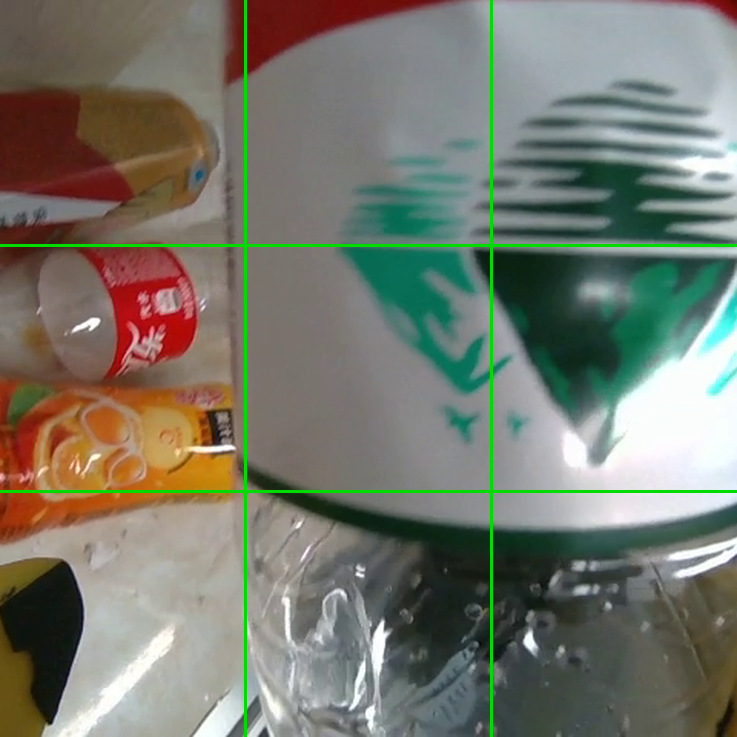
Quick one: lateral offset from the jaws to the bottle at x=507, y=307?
right 1.0 centimeters
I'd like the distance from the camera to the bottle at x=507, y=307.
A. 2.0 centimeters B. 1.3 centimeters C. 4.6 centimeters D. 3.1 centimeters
C.
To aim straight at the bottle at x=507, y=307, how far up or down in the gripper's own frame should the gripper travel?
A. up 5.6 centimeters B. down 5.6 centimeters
A.
